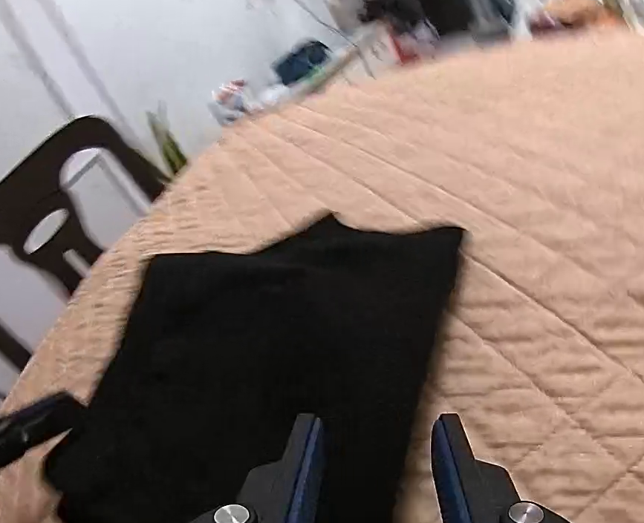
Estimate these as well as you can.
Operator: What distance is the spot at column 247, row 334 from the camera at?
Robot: The camera depth at the spot at column 247, row 334 is 211 millimetres.
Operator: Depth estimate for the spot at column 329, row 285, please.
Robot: In this image, the depth of the spot at column 329, row 285 is roughly 214 millimetres.
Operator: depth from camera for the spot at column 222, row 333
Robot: The spot at column 222, row 333 is at a depth of 220 millimetres.
